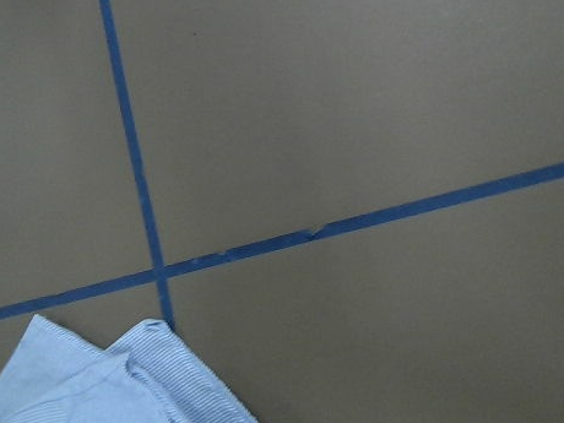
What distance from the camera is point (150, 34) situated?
0.474 meters

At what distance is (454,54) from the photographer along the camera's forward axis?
417 millimetres

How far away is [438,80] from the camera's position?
418 mm

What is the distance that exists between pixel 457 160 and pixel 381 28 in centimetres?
11.5

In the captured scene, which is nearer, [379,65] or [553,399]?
[553,399]

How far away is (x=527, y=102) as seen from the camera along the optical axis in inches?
15.89

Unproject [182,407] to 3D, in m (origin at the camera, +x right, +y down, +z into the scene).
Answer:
(-0.075, 0.148, 0.432)

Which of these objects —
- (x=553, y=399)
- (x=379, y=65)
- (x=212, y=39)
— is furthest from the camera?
(x=212, y=39)

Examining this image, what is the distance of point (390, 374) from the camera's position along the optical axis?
41.1 centimetres

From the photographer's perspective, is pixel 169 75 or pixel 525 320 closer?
pixel 525 320

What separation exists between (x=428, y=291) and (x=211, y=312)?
0.164 metres

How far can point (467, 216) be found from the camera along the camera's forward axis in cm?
40.7

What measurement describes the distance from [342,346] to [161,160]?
8.08 inches

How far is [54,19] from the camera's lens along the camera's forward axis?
49.7 cm

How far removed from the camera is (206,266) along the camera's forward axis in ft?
1.469

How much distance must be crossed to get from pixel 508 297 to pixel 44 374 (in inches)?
14.49

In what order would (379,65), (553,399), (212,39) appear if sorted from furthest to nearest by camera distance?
1. (212,39)
2. (379,65)
3. (553,399)

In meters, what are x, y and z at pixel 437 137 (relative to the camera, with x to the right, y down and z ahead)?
(0.112, -0.054, 0.416)

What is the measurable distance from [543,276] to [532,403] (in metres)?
0.084

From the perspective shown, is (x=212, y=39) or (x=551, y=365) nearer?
(x=551, y=365)

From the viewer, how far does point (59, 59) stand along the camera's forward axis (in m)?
0.493

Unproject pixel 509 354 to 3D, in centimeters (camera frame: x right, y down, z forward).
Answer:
(15.3, 9.6, 39.5)

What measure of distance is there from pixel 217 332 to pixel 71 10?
31.2cm
